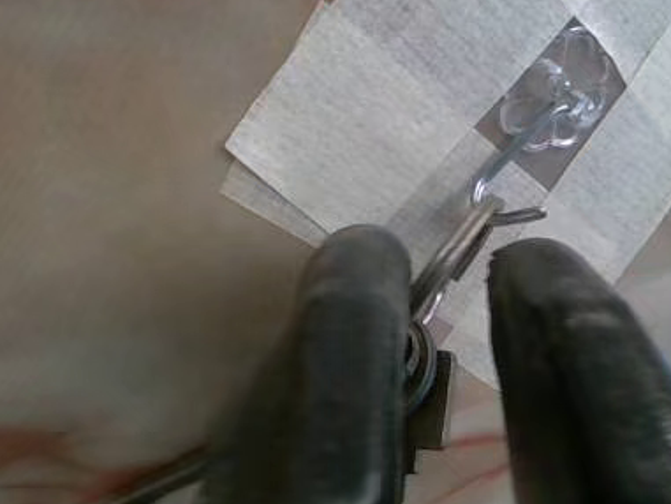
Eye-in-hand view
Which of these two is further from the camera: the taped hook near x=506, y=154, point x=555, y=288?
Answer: Between the taped hook near x=506, y=154 and point x=555, y=288, the one lying at greater depth is the taped hook near x=506, y=154.
